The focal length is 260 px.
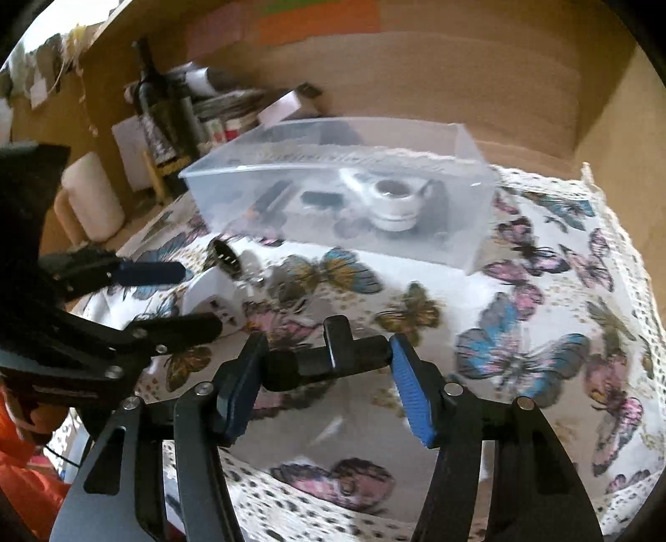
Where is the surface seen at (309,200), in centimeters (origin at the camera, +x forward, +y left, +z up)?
(18.2, 1.7, 5.1)

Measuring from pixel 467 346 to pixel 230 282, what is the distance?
153 millimetres

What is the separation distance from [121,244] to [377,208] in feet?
1.224

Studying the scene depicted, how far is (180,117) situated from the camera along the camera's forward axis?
0.946ft

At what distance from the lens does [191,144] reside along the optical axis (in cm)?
32.4

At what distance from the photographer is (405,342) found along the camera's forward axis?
4.17 inches

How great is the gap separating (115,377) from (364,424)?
0.373 ft

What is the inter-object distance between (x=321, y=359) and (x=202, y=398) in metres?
0.054

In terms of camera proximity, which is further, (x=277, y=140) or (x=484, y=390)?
(x=277, y=140)

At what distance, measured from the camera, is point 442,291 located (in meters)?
0.167

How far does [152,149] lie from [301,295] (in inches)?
13.32

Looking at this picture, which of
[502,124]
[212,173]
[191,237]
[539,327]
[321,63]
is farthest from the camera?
[321,63]

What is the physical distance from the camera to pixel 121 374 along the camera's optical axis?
2.64 inches

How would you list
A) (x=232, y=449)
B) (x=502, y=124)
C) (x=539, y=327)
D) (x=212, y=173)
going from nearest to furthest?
(x=232, y=449), (x=539, y=327), (x=212, y=173), (x=502, y=124)

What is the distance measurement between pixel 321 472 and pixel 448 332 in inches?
4.21

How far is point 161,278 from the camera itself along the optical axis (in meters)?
0.163

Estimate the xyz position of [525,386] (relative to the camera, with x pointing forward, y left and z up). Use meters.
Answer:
(0.107, -0.111, -0.065)

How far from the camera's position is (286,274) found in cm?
19.4

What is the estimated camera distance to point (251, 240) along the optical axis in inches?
9.02

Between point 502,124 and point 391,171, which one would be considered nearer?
point 391,171

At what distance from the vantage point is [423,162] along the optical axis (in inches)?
12.08

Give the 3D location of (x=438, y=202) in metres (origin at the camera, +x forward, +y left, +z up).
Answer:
(0.149, -0.066, 0.043)

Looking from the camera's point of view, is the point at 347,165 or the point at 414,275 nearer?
the point at 347,165
